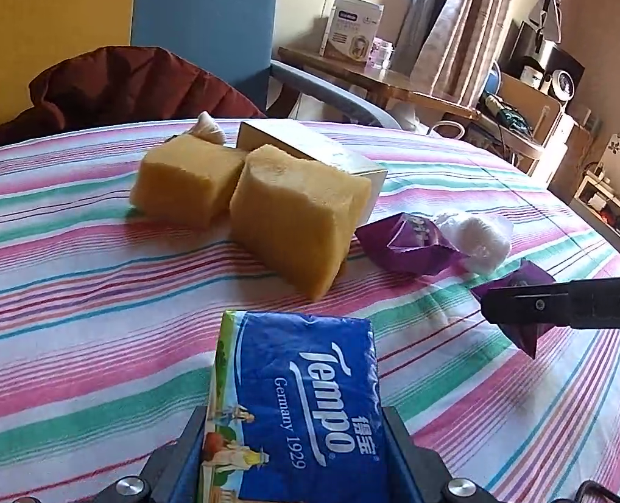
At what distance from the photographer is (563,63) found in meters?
1.912

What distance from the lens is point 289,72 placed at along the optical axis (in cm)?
88.4

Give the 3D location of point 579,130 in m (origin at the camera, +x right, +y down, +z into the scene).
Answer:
(1.860, -0.934, 2.023)

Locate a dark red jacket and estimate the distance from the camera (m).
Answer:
[108,84], 0.439 m

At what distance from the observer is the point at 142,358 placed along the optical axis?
0.438 feet

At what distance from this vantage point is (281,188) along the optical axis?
0.585ft

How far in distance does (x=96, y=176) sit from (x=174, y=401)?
19.8cm

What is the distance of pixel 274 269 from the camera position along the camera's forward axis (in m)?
0.201

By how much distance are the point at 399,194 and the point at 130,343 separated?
0.905 ft

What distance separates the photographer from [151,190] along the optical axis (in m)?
0.210

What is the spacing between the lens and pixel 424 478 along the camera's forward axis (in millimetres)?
73

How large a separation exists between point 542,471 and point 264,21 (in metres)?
1.047

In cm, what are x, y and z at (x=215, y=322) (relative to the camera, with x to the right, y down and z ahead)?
(-4.2, 3.1, 16.1)

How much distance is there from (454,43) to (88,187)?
1.640 metres

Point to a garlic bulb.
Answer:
(208, 128)

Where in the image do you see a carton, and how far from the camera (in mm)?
(352, 27), 1064 mm

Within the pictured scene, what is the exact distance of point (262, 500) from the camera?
0.077 metres

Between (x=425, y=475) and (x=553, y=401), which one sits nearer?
(x=425, y=475)

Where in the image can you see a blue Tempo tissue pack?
(302,412)

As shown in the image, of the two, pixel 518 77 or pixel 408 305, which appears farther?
pixel 518 77

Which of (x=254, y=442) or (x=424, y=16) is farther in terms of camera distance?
(x=424, y=16)
